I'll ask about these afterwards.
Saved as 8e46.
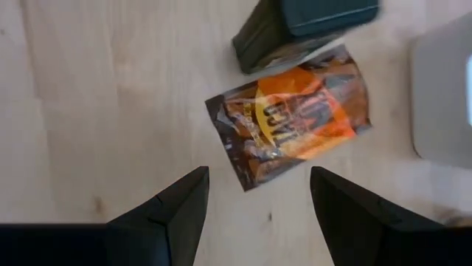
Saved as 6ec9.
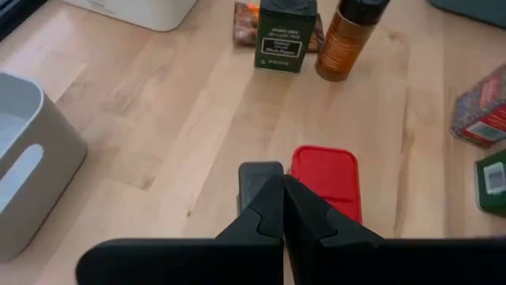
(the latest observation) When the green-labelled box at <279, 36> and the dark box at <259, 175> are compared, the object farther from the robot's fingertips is the green-labelled box.
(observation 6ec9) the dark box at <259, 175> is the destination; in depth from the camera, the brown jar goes closer
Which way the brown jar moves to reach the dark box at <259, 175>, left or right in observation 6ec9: left.
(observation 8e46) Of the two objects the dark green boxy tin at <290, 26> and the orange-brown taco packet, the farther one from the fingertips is the orange-brown taco packet.
